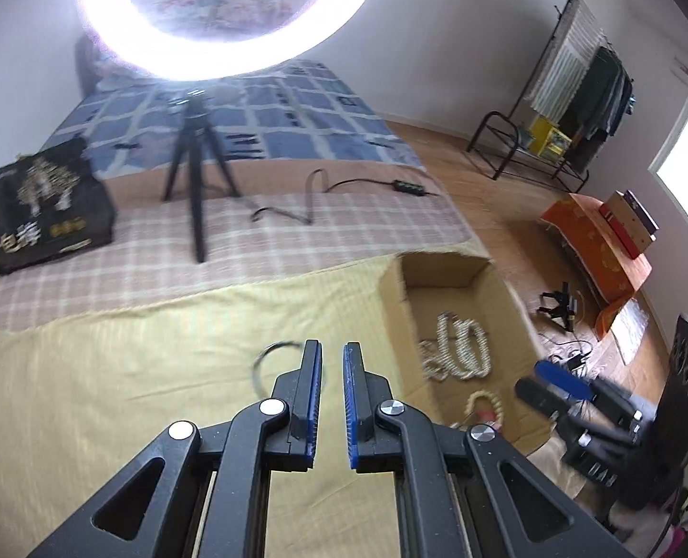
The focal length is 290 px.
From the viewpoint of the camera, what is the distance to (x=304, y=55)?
1172 millimetres

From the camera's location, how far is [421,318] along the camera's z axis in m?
0.362

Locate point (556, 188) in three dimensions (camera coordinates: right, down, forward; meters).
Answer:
(2.002, -0.830, 2.131)

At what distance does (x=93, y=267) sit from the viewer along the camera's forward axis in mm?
271

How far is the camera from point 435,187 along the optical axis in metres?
0.598

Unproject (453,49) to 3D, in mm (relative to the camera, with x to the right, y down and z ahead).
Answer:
(688, -1384, 1286)

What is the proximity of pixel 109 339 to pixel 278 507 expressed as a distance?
23.8 cm

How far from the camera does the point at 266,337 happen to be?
0.975 ft

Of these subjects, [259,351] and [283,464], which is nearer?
[283,464]

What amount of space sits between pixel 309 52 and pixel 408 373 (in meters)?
1.543

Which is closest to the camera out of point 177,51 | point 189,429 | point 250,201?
point 189,429

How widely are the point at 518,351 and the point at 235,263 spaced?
1.251 ft

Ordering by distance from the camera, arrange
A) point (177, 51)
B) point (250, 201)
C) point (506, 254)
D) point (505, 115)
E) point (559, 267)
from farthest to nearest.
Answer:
point (505, 115) → point (559, 267) → point (506, 254) → point (250, 201) → point (177, 51)

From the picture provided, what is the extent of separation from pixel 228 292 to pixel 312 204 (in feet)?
0.669

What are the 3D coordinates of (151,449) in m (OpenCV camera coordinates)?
(-0.045, 0.041, 0.050)

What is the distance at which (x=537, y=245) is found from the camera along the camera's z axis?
4.258ft

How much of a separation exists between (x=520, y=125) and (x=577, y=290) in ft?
3.839

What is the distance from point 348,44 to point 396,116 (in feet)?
1.970

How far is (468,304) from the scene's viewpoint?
398 millimetres

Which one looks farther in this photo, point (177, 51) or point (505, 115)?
point (505, 115)

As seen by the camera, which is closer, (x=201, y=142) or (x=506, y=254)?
(x=201, y=142)

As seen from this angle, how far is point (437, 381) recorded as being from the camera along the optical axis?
0.317 metres

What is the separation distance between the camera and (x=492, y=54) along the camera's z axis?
132.0 cm
